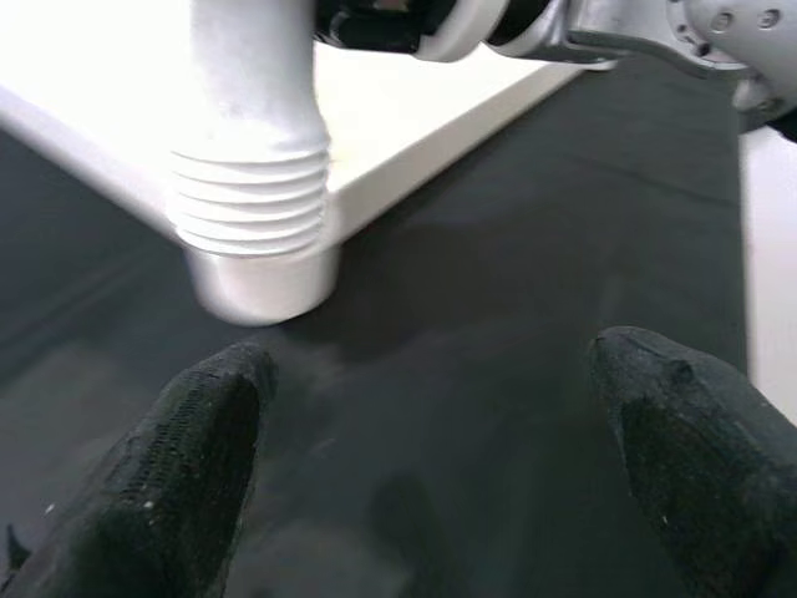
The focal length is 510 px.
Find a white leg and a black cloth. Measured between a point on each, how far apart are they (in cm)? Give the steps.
White leg: at (250, 146), depth ≈ 14.9 cm
Black cloth: at (432, 485), depth ≈ 19.6 cm
Difference across the image ≈ 13.0 cm
Depth difference = 19.6 − 14.9 = 4.7 cm
Straight-line distance = √(difference across the image² + depth difference²) = √(13.0² + 4.7²) = 13.8 cm
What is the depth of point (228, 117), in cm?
14.7
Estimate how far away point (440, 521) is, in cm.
18.6
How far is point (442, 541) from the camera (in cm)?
18.1
